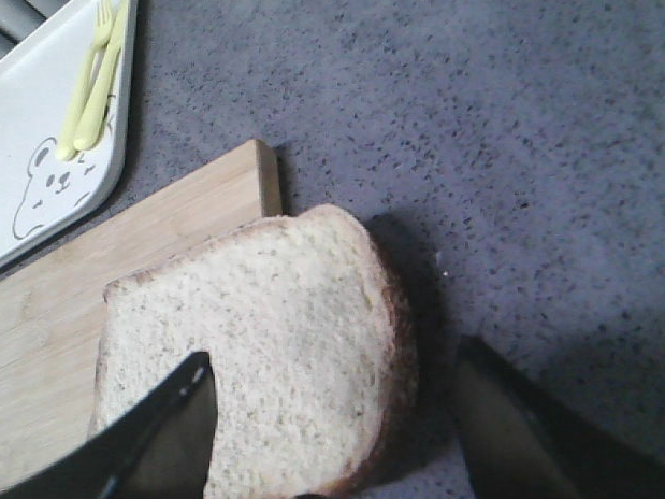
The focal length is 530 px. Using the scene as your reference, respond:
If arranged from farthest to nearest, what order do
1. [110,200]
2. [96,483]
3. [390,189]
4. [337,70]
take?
1. [110,200]
2. [337,70]
3. [390,189]
4. [96,483]

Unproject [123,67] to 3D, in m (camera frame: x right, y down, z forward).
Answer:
(-0.149, -0.129, 0.375)

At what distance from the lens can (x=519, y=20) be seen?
223mm

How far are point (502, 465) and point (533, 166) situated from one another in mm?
129

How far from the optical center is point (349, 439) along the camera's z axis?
0.155m

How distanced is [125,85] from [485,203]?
0.283 metres

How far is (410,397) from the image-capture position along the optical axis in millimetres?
162

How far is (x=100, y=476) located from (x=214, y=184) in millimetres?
203

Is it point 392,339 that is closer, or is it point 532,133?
point 392,339

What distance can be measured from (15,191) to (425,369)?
1.227 feet

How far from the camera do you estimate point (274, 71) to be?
0.994 ft

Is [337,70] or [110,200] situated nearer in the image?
[337,70]

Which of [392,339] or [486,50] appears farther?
[486,50]

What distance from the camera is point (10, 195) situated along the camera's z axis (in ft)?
1.377

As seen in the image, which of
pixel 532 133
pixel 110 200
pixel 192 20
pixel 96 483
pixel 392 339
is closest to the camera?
pixel 96 483

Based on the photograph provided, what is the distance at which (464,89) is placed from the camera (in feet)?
0.735

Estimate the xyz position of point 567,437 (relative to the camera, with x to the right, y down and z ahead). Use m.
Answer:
(0.034, 0.027, 0.077)

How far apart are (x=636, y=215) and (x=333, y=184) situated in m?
0.122

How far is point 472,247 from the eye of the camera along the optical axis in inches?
7.61

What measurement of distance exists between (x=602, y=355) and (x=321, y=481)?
3.53 inches

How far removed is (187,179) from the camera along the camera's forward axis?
0.902 feet

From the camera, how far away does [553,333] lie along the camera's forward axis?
0.548 feet

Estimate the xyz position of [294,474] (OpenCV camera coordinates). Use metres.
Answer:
(-0.011, 0.067, 0.160)
